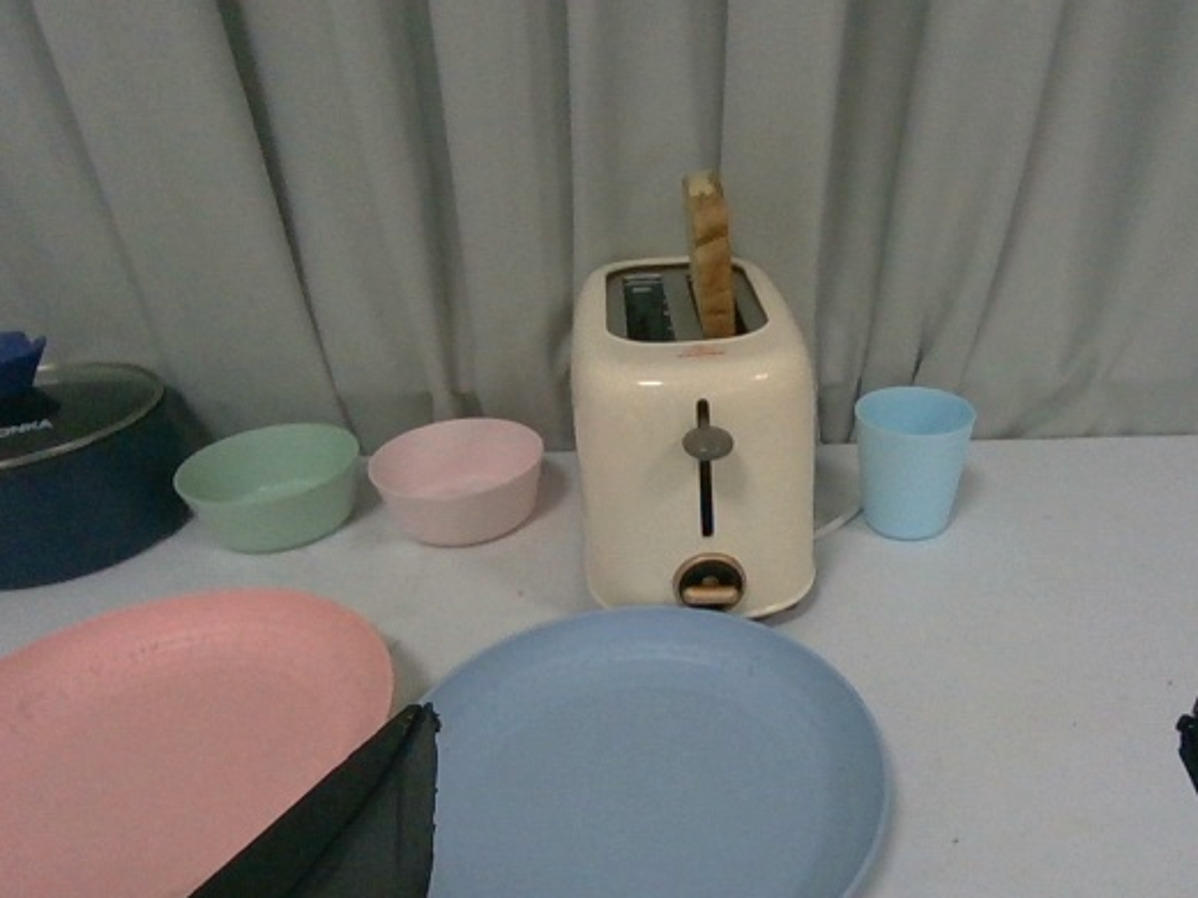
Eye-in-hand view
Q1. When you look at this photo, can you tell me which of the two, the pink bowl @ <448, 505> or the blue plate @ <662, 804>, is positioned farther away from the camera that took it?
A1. the pink bowl

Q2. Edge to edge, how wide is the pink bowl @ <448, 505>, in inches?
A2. 4.6 in

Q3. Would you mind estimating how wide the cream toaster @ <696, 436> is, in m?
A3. 0.126 m

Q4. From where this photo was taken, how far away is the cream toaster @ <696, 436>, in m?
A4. 0.445 m

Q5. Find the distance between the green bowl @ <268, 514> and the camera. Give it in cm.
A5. 59.2 cm

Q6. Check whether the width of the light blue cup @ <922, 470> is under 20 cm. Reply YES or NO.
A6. YES

